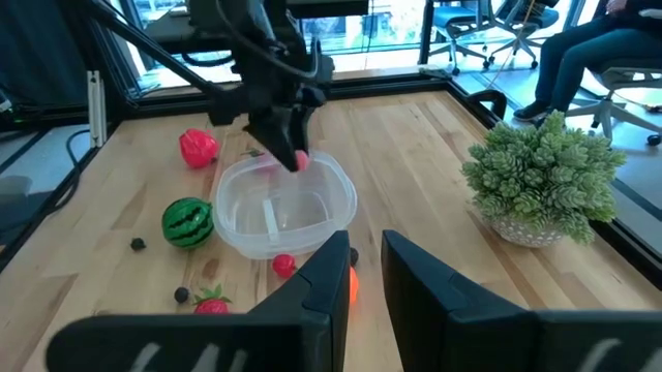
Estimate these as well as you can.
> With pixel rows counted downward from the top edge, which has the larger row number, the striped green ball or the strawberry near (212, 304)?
the strawberry
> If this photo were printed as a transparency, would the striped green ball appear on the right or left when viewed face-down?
right
